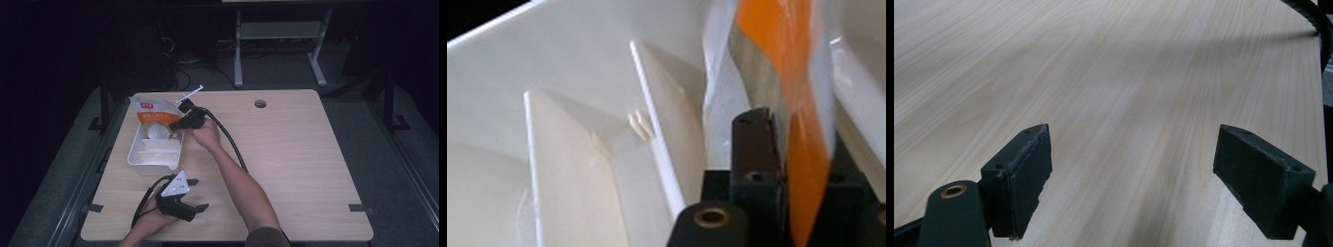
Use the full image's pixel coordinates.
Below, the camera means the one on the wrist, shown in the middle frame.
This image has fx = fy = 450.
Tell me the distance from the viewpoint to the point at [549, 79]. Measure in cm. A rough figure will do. approximately 20 cm
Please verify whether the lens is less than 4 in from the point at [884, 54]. no
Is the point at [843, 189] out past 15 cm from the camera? no
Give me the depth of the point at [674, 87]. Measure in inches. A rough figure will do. approximately 8 in
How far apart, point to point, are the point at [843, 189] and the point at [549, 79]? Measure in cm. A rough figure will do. approximately 16 cm
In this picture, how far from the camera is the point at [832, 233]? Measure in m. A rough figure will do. approximately 0.07 m
